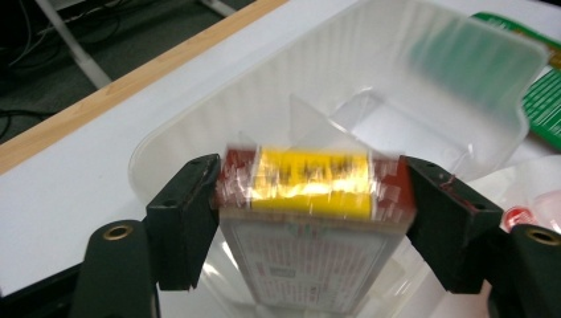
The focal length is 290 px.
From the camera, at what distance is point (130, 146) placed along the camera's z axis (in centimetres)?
29.9

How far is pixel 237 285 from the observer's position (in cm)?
22.1

